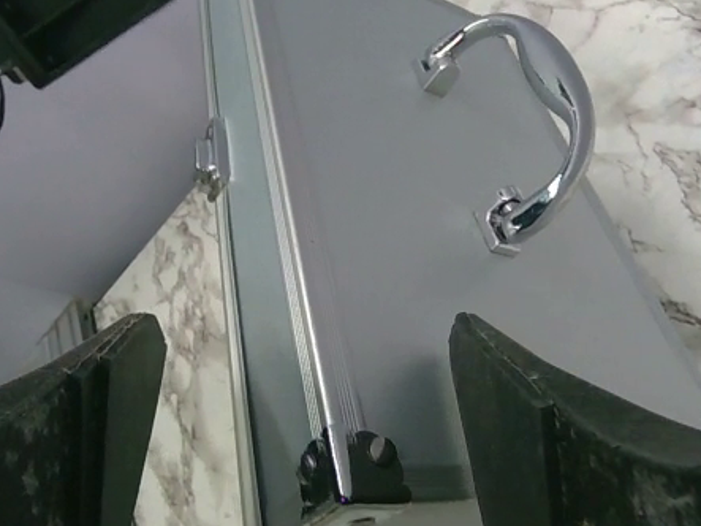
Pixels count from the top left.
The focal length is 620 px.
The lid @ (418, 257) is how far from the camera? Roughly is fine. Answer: Roughly 18 centimeters
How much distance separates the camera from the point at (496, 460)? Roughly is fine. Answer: Roughly 11 centimeters
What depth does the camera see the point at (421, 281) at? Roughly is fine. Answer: Roughly 17 centimeters
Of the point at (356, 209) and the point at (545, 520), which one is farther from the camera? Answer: The point at (356, 209)
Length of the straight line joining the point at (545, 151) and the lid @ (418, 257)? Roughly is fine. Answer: Roughly 12 centimeters
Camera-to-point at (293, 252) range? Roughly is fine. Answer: Roughly 16 centimeters
